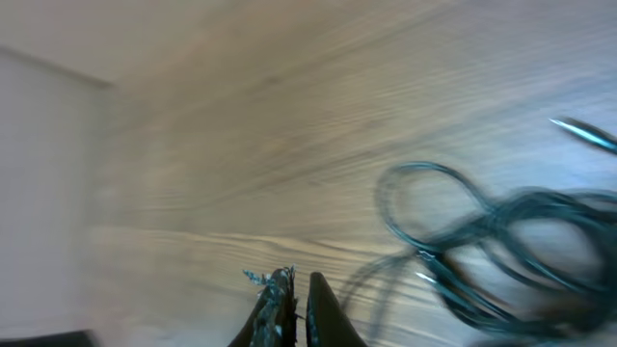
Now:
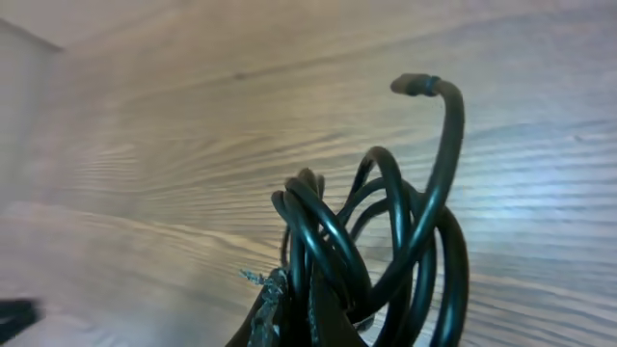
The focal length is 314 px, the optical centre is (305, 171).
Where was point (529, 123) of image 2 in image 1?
[592, 76]
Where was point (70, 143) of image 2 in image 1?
[128, 168]
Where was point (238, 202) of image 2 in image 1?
[284, 205]
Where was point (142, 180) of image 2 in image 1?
[193, 195]
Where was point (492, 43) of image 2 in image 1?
out of view
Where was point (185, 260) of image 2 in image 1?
[242, 266]
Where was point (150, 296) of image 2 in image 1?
[216, 303]
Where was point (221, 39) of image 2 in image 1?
[245, 47]
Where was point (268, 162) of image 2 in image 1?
[307, 161]
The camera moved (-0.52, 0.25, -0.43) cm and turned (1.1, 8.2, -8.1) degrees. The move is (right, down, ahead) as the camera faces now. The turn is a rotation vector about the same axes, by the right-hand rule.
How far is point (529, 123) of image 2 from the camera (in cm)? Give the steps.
Same point in image 1: (592, 76)
Lens distortion: small
Without the rotation = (592, 76) rotated by (-1.1, -8.2, 8.1) degrees = (526, 126)
Parallax in x = 526 - 529 = -3 px, too small to triangulate
Depth by eye ≈ 24.2 cm
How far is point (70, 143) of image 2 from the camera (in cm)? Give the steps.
Same point in image 1: (128, 168)
Lens distortion: small
Without the rotation = (128, 168) rotated by (-1.1, -8.2, 8.1) degrees = (65, 143)
Parallax in x = 65 - 70 = -5 px, too small to triangulate
Depth by eye ≈ 63.4 cm
